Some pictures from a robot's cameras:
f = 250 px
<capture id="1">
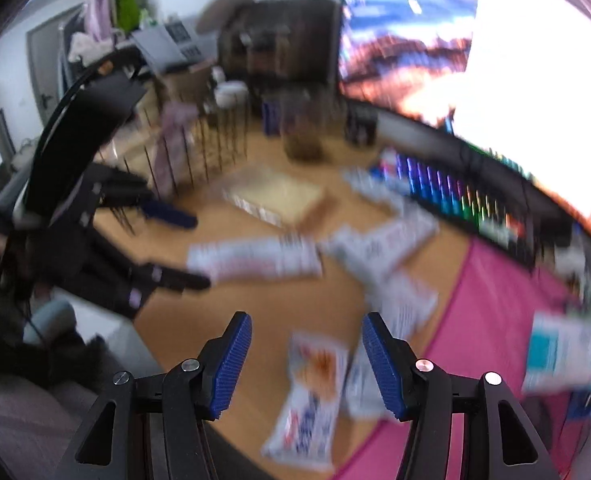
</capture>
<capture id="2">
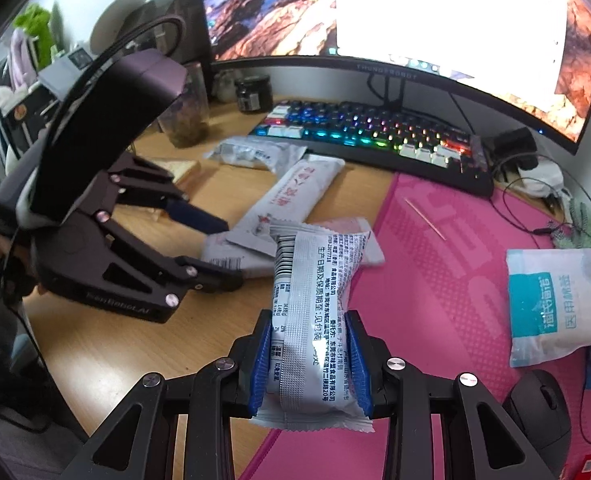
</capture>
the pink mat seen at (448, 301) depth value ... 15.3 cm
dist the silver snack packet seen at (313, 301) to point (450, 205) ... 19.5 cm
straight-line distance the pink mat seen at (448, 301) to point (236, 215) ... 19.5 cm
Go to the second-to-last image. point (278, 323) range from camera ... 22.5 cm
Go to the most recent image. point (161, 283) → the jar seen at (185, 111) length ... 28.0 cm
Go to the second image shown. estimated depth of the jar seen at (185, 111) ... 29.3 cm
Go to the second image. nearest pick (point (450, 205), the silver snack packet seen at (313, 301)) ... the silver snack packet seen at (313, 301)
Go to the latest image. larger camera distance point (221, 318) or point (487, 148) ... point (487, 148)
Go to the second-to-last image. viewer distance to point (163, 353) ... 19.9 cm
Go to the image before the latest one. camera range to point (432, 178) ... 34.3 cm
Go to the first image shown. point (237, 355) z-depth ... 9.0 cm
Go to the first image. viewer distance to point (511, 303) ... 22.2 cm
